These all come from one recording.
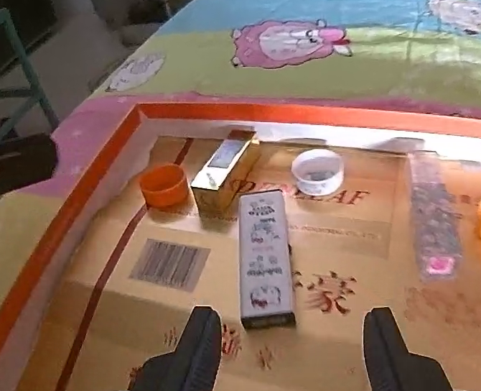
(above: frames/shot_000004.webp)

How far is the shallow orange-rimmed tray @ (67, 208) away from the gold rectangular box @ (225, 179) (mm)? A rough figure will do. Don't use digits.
Ninety-nine millimetres.
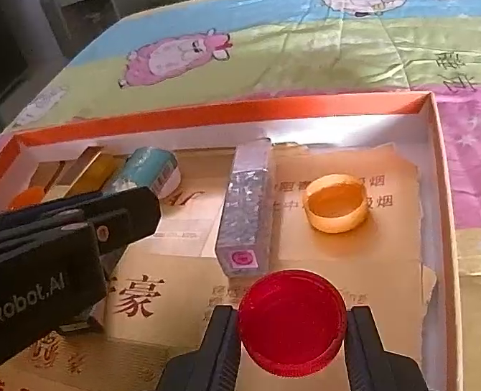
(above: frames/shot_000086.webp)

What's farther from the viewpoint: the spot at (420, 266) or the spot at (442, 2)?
The spot at (442, 2).
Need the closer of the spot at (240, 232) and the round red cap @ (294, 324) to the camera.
The round red cap @ (294, 324).
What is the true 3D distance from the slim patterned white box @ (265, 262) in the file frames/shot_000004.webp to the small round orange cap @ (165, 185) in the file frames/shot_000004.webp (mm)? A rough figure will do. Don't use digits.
One hundred two millimetres.
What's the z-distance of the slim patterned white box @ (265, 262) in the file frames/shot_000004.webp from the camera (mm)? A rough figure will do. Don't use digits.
Two hundred twelve millimetres.
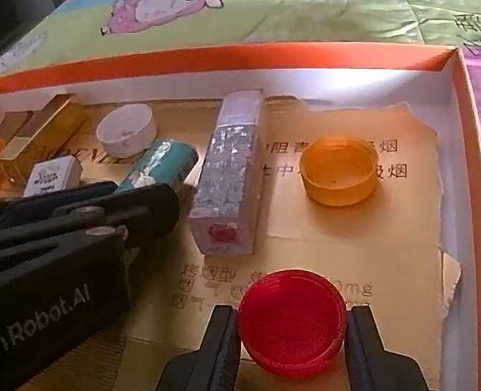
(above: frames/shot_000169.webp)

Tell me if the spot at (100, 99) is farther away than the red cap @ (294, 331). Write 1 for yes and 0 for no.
1
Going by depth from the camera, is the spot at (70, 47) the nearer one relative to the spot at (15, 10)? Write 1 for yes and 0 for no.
1
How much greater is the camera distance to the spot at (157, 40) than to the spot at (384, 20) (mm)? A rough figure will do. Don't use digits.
Forty-seven millimetres.
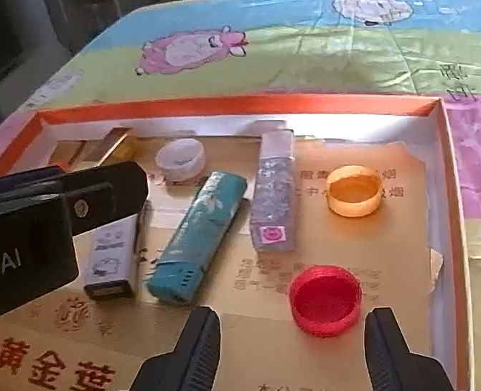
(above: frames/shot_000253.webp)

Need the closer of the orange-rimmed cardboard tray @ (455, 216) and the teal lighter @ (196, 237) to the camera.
The orange-rimmed cardboard tray.
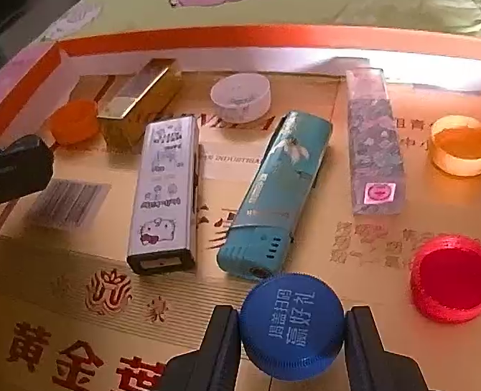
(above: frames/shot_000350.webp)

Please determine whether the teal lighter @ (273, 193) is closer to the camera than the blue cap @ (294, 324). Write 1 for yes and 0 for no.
0
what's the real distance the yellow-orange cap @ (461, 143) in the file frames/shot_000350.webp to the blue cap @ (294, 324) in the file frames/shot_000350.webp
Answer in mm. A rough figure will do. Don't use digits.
One hundred eighteen millimetres.
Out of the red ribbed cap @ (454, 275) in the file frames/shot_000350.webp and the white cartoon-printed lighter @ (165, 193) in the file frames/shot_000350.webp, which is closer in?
The red ribbed cap.
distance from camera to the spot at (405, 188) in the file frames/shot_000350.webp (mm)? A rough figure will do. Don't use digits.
One hundred fifty-five millimetres.
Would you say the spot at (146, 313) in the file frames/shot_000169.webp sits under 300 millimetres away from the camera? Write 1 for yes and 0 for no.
1
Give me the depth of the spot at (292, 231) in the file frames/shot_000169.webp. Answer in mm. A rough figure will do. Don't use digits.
One hundred fifty-nine millimetres.
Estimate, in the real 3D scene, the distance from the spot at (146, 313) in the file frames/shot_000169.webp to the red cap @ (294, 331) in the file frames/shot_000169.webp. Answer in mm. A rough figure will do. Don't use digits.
Fifty-six millimetres.
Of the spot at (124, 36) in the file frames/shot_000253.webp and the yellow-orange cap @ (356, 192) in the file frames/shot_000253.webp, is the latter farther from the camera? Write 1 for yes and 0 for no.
0
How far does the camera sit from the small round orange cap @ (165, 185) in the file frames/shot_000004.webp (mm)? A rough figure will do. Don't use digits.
Two hundred eighty-five millimetres.
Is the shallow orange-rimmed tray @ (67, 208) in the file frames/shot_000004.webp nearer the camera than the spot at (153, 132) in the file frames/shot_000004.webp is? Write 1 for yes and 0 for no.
1
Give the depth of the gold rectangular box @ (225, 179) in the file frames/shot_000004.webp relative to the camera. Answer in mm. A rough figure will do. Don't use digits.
Two hundred fifty-eight millimetres.
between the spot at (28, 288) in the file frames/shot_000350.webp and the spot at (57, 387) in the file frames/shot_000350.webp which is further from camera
The spot at (28, 288) in the file frames/shot_000350.webp.
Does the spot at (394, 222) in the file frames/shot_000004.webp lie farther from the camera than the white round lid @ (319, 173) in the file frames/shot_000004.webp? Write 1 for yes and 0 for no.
0
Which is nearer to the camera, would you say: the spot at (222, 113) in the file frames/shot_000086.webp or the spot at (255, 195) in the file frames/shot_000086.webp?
The spot at (255, 195) in the file frames/shot_000086.webp.
